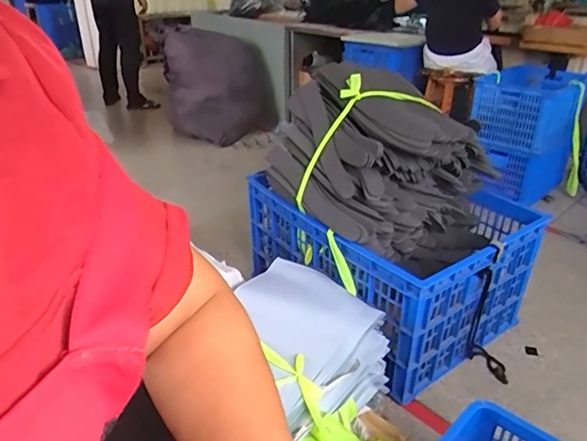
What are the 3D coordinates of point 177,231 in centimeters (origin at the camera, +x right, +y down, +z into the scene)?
(-8.0, 0.8, 33.5)

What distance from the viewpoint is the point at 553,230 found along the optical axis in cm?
213.8

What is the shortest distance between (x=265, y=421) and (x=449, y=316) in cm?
111.1

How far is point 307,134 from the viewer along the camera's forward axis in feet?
4.64

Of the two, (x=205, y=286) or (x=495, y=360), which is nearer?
(x=205, y=286)

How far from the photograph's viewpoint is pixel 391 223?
1.29m

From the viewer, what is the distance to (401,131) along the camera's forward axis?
1.26 m

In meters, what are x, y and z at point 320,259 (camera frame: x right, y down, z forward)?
(0.082, 0.118, 1.429)

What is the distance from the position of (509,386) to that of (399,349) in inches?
14.94

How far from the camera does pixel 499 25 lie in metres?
2.50

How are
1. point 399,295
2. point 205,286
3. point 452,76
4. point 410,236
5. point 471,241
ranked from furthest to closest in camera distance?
point 452,76, point 471,241, point 410,236, point 399,295, point 205,286

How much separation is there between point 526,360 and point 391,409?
1.562 feet

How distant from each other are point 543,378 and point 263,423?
136.4 centimetres

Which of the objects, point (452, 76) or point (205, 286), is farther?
point (452, 76)

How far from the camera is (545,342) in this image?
4.931 feet

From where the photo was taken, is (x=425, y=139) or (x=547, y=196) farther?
(x=547, y=196)

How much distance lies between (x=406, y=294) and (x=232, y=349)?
0.91m

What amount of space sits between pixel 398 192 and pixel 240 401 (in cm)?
103.5

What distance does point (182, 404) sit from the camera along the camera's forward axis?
320 millimetres

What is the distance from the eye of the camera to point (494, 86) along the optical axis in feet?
7.32

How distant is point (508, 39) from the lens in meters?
2.37

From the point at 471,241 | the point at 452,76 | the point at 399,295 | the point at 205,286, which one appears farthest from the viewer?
the point at 452,76

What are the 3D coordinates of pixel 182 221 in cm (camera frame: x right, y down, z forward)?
(-7.8, 0.1, 34.2)
